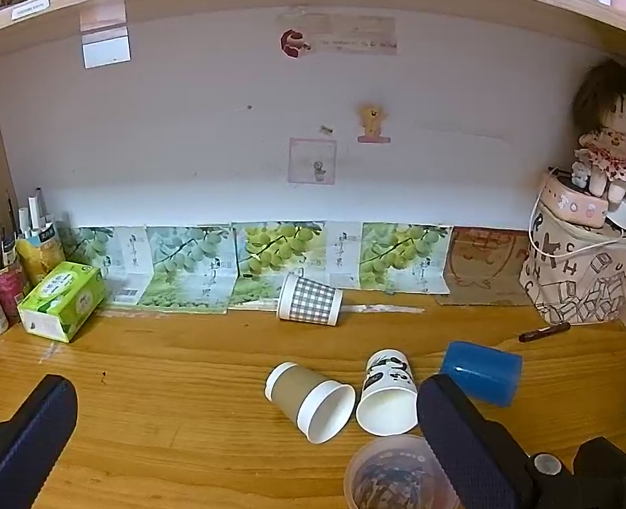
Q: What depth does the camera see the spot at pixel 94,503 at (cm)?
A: It's about 31.5 cm away.
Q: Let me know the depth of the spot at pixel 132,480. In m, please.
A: Roughly 0.347 m from the viewpoint.
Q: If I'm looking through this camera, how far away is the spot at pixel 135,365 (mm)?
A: It's about 499 mm away.
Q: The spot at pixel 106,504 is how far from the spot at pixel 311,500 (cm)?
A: They're about 20.7 cm apart.
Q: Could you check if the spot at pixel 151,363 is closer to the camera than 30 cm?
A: No
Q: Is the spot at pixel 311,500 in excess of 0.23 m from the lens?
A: Yes
